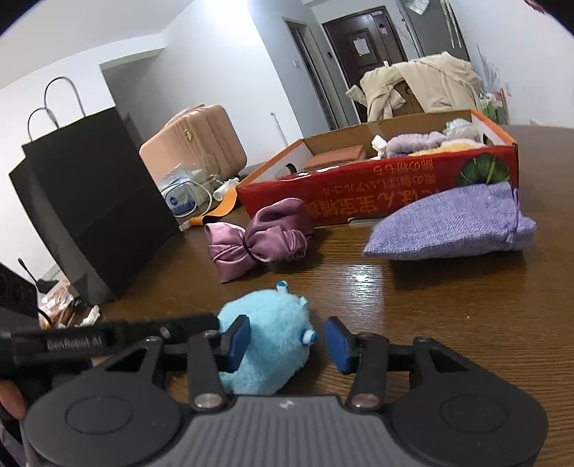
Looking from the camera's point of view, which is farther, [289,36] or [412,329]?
[289,36]

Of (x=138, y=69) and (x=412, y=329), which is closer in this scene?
(x=412, y=329)

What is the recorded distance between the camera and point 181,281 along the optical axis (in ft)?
1.118

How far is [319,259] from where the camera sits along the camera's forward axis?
10.29 inches

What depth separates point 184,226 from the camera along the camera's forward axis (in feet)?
1.679

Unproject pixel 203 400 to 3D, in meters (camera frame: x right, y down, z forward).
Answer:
(-0.021, 0.034, 0.055)

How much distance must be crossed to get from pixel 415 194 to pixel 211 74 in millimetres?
3315

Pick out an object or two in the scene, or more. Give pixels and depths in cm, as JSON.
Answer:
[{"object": "plush toy", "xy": [269, 334], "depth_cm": 13.4}, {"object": "black paper bag", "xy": [90, 201], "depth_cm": 35.4}, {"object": "box", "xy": [377, 198], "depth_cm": 25.3}, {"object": "pouch", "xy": [452, 226], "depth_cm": 16.3}, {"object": "bow", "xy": [258, 241], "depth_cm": 25.6}]

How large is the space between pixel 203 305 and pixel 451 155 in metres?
0.284

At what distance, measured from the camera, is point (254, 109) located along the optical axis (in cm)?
267.2

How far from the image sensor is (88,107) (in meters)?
1.846

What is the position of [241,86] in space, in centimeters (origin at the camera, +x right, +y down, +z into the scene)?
(-53.6, -194.4, 252.2)

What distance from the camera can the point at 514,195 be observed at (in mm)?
158

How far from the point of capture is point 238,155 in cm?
70.9

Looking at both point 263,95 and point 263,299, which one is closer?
point 263,299

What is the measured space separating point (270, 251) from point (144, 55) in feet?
12.737

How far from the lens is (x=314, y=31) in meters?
3.071

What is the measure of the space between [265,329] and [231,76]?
10.573 ft
